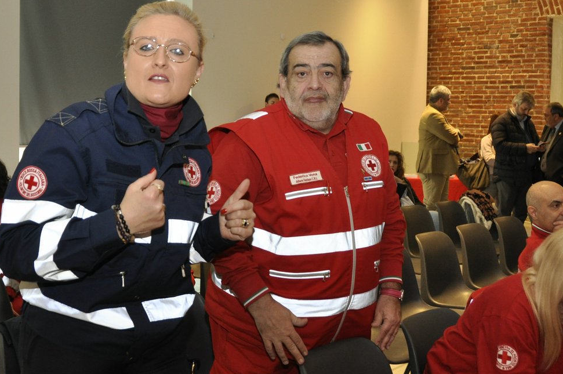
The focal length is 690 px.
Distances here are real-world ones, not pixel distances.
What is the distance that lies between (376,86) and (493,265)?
6.21 metres

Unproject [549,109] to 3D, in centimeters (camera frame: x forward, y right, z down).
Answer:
(772, 290, -84)

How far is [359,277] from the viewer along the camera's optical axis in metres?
2.19

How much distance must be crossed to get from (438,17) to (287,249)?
10051 mm

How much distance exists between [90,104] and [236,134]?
0.74 meters

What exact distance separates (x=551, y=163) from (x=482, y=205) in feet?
3.28

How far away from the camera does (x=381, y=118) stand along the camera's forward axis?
1052 centimetres

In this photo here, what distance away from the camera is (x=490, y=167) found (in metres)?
8.25

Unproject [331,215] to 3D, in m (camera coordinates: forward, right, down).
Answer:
(2.12, 0.15, 0.09)

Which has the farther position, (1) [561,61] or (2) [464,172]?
(1) [561,61]

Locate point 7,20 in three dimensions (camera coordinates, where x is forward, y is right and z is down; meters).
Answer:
(5.57, -2.30, -1.40)

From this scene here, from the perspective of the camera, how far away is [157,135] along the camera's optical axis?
4.95ft

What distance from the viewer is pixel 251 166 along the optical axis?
2116mm

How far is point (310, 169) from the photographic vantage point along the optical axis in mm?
2137

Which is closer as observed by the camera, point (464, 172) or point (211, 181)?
point (211, 181)

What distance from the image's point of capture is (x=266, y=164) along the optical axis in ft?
6.94

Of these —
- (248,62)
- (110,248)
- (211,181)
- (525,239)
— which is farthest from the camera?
(248,62)

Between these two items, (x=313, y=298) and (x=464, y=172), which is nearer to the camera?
(x=313, y=298)

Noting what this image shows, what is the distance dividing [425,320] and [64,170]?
1.51 m

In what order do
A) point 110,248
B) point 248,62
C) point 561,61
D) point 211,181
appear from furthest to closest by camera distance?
point 561,61 → point 248,62 → point 211,181 → point 110,248

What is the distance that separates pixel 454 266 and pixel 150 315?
303cm

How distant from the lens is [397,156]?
262 inches

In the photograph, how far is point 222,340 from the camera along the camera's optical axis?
7.35ft
